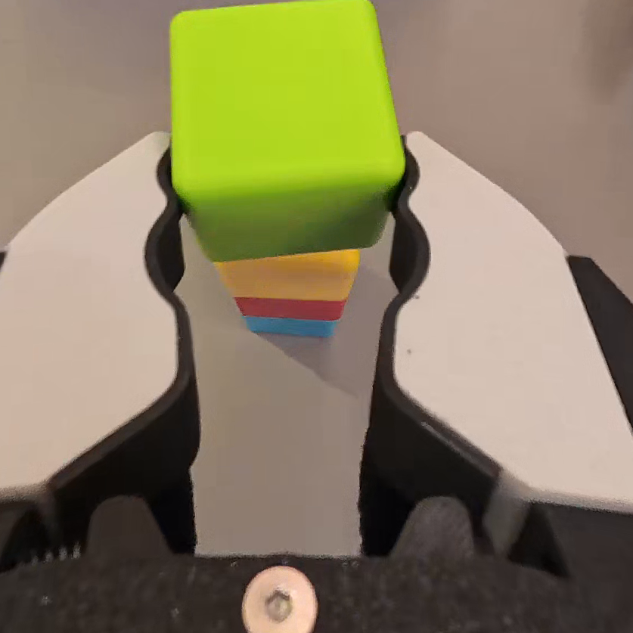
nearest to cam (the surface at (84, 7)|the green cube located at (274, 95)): the green cube located at (274, 95)
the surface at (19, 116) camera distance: 0.31 metres
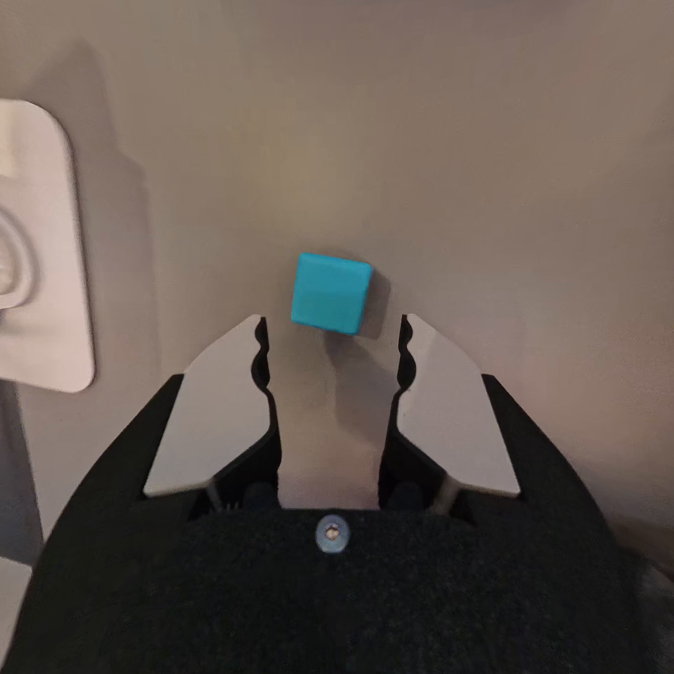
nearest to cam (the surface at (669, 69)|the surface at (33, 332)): the surface at (669, 69)
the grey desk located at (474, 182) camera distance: 0.17 metres
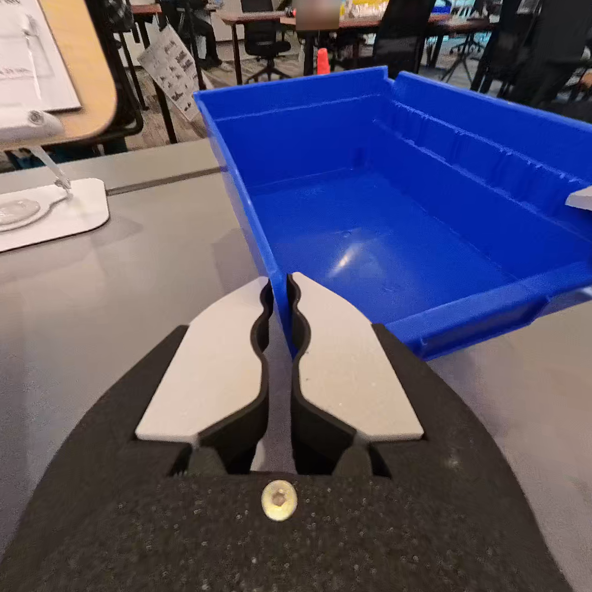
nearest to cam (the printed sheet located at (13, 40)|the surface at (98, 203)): the printed sheet located at (13, 40)
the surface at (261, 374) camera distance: 0.08 metres
